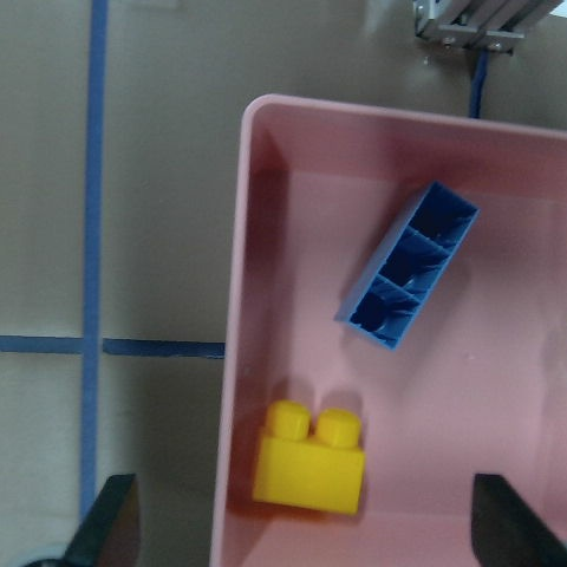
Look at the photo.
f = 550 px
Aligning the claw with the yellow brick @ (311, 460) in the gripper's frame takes 13 mm to the right and 63 mm down.
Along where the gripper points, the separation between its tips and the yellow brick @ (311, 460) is 156 mm.
